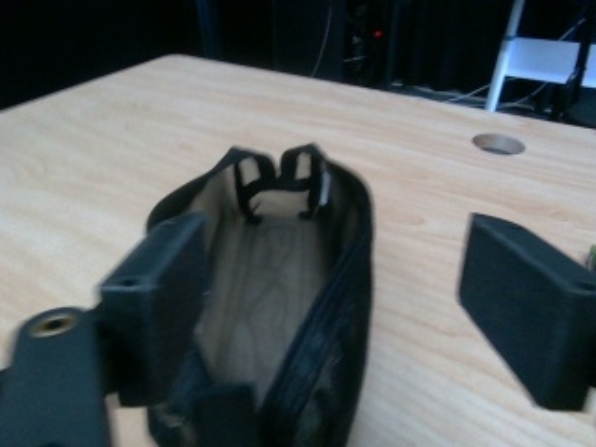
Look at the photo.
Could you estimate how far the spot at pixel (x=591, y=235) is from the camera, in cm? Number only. 29.3
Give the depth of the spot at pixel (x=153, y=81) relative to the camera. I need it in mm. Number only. 590
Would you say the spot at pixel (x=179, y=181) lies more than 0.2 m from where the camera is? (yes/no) yes
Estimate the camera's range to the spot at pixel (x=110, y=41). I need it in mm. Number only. 1188
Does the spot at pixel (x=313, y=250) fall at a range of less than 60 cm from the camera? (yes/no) yes
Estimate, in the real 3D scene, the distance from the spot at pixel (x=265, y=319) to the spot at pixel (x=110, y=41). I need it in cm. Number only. 124.7
